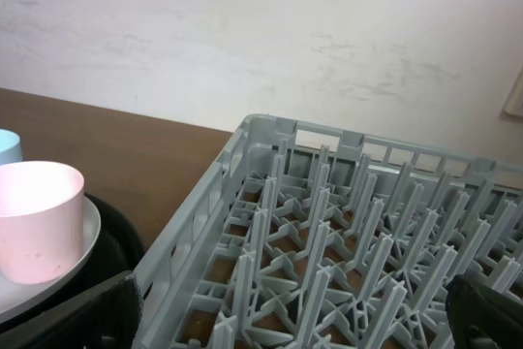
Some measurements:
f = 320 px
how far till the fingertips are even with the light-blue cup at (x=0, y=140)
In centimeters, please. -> 20.6 centimetres
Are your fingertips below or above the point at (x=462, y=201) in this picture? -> Below
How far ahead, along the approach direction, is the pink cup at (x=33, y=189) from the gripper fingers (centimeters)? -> 17.2 centimetres
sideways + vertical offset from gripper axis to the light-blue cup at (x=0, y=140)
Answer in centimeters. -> 27.4 centimetres to the left / 2.2 centimetres down
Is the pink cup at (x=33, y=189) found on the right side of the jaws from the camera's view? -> No
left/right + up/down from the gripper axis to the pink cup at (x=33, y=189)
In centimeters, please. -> 22.9 centimetres to the left / 5.7 centimetres down
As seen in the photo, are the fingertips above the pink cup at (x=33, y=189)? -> No
